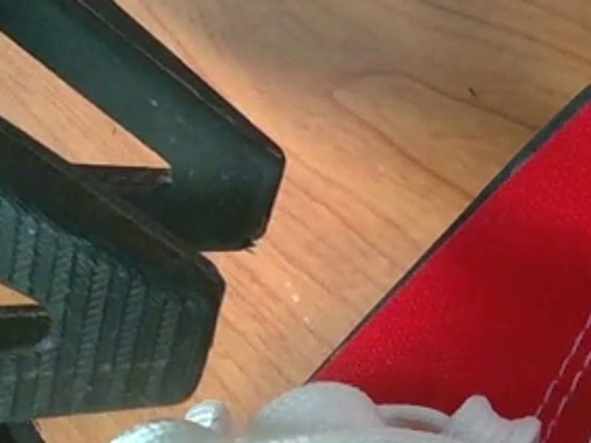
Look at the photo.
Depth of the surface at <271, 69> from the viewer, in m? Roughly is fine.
0.19 m
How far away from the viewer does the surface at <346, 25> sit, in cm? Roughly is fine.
17 cm
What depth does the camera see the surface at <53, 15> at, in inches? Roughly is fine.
4 in
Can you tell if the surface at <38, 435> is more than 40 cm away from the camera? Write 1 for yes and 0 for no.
0
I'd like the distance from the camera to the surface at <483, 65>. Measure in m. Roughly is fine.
0.15 m
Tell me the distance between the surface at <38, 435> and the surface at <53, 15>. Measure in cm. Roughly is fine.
17 cm
